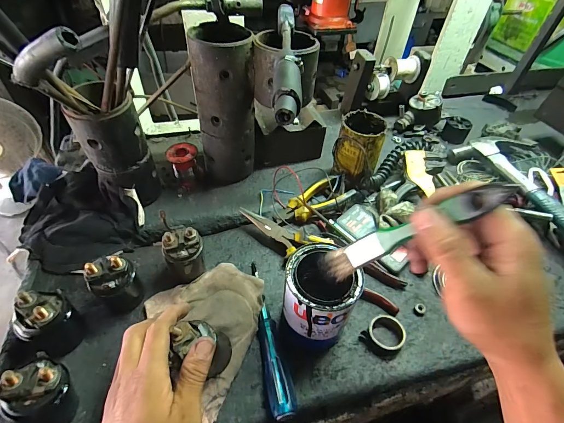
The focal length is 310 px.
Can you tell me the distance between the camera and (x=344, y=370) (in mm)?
361

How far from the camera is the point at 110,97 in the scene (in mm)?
359

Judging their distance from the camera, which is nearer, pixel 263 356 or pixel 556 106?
pixel 263 356

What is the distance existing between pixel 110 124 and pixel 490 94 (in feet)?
3.122

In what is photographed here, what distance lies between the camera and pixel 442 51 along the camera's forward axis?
2.889 ft

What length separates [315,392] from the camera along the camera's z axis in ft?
1.127

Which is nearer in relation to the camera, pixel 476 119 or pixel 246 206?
pixel 246 206

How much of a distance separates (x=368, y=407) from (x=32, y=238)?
1.623ft

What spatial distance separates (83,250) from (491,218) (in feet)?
1.599

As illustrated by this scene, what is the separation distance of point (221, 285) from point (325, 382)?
172 mm

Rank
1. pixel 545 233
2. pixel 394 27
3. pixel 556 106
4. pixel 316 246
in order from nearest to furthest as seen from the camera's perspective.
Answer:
1. pixel 316 246
2. pixel 545 233
3. pixel 556 106
4. pixel 394 27

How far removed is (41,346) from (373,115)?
0.569 meters

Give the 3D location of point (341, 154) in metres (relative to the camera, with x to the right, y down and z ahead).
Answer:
(0.102, -0.098, 0.528)

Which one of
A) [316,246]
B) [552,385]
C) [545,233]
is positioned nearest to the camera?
[552,385]

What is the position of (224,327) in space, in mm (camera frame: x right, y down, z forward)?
(-68, 138, 367)

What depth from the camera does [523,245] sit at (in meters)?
0.198

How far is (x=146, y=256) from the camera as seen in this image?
45.4cm

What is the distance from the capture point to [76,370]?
352mm

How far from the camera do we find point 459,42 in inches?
34.13

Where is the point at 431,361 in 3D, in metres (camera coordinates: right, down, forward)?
(0.179, 0.180, 0.370)

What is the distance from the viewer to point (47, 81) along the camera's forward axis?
337 millimetres

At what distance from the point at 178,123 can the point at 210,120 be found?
0.697 feet

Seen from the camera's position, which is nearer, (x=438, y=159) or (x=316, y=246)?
(x=316, y=246)
